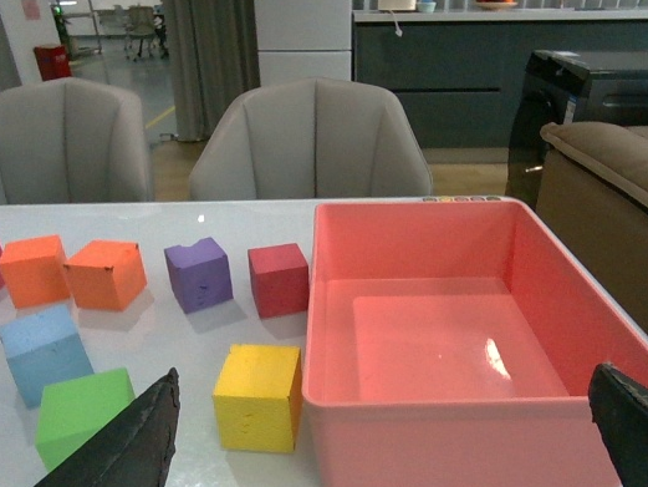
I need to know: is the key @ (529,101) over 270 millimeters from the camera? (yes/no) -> The camera can't see the key from here.
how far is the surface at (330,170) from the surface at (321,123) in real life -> Somewhere around 97 millimeters.
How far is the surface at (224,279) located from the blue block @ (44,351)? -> Close to 208 millimeters.
